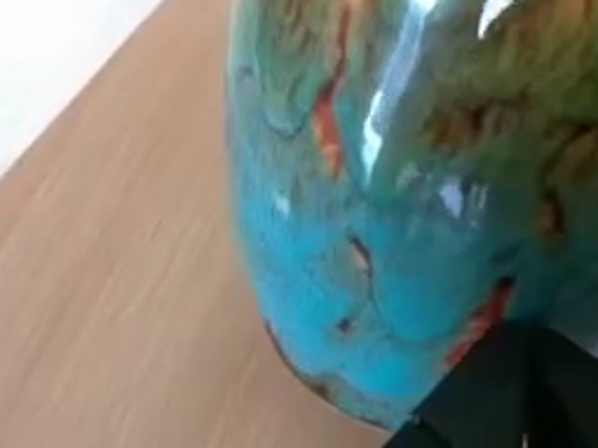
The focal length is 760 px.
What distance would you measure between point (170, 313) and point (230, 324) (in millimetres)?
13

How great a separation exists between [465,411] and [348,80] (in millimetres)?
43

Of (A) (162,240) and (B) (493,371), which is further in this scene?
(A) (162,240)

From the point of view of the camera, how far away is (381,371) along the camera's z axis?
0.387ft

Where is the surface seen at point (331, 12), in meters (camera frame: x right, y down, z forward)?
(0.004, -0.026, 0.093)

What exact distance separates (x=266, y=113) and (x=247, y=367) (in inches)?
3.09

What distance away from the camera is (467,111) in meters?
0.087

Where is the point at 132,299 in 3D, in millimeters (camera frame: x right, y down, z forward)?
(-36, 17, 179)

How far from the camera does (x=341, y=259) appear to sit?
0.109m

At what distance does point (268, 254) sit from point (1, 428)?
73mm

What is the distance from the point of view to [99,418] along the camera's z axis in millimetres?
163

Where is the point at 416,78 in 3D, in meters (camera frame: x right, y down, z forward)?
(0.014, -0.017, 0.089)

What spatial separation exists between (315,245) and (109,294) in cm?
8.1

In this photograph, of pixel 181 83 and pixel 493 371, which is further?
pixel 181 83

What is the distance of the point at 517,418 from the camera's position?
0.074 m

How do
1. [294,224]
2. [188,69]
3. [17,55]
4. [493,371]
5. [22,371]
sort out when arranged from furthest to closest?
[17,55] → [188,69] → [22,371] → [294,224] → [493,371]

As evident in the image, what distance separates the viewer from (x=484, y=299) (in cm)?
10.1

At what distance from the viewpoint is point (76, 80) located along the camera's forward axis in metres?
0.453

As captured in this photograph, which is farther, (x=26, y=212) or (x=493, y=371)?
(x=26, y=212)

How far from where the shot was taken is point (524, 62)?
8.2 cm

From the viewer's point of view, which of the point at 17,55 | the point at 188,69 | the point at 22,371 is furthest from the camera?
the point at 17,55

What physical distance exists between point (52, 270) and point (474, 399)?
12.5 cm

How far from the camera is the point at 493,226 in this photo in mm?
94
